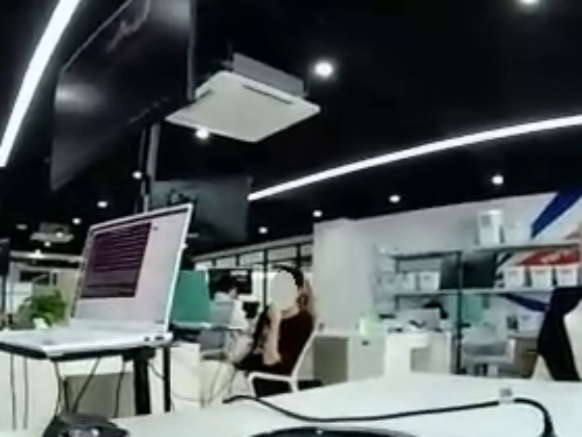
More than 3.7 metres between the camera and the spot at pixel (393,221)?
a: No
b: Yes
b

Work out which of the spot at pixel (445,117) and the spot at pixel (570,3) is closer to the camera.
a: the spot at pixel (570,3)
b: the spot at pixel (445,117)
a

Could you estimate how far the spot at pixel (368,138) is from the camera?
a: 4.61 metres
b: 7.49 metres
a

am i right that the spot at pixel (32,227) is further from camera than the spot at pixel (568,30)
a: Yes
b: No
a

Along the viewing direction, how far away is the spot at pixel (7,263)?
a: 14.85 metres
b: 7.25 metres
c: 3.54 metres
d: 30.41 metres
c

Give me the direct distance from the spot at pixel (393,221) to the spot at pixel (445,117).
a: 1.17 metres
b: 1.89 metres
b

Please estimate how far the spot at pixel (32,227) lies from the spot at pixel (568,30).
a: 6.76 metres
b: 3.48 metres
a

